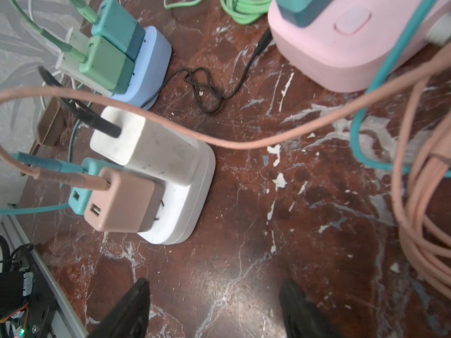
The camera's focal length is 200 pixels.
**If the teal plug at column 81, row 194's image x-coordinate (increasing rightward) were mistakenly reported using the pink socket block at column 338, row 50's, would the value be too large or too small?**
too large

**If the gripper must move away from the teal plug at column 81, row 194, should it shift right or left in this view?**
right

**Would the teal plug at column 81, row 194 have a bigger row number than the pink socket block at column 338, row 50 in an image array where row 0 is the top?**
yes

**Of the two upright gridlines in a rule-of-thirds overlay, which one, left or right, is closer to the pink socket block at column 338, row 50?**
right

